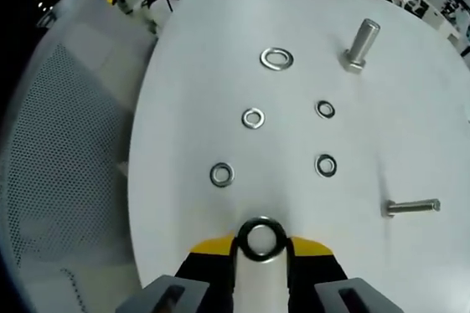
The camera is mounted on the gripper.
[request] What distance separates the small washer @ x=220, y=183 from the camera?
[reply] About 13.2 centimeters from the camera.
[request] How wide is the small washer @ x=220, y=183 where the fingers would close on it?
[reply] I'd put it at 1.9 centimeters.
